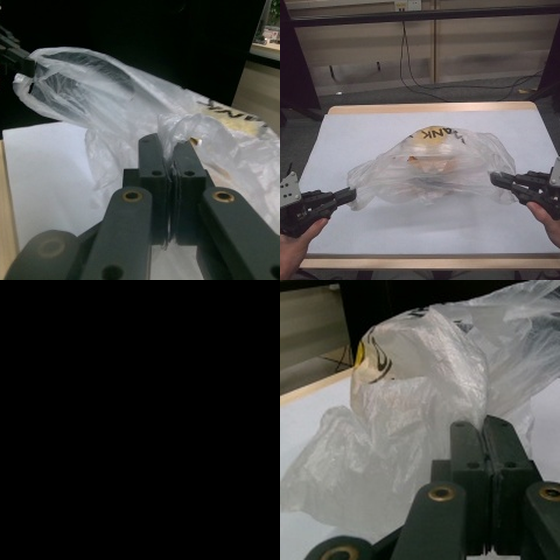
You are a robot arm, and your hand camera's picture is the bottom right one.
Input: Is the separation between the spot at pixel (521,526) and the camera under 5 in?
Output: Yes.
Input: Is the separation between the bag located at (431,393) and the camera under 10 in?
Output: Yes.
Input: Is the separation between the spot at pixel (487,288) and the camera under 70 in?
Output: Yes.
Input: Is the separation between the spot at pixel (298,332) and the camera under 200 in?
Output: Yes.
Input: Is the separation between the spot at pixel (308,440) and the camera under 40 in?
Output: Yes.
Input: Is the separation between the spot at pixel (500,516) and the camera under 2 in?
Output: No.
